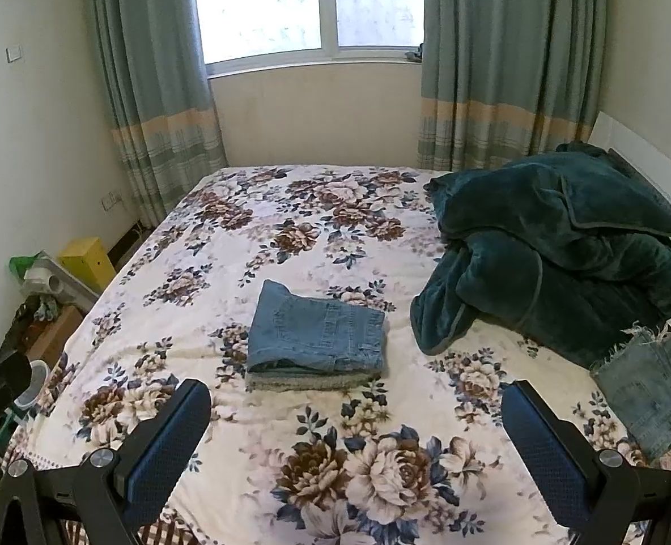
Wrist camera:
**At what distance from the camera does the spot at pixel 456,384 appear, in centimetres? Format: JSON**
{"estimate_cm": 74.1}

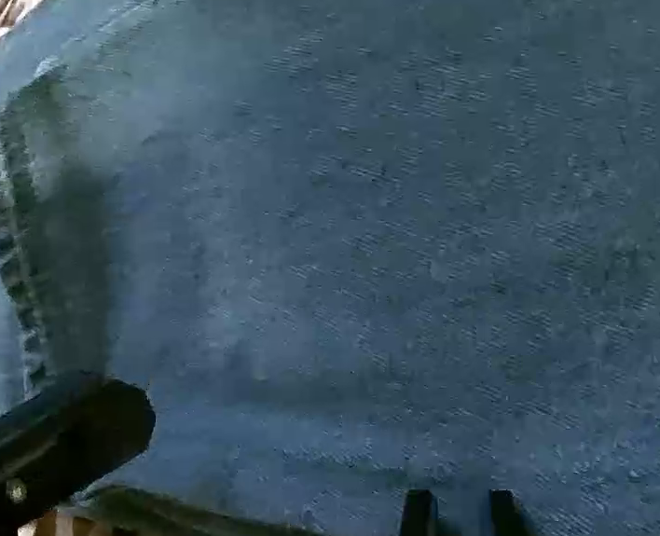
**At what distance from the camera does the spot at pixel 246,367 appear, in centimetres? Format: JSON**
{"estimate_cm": 14.8}

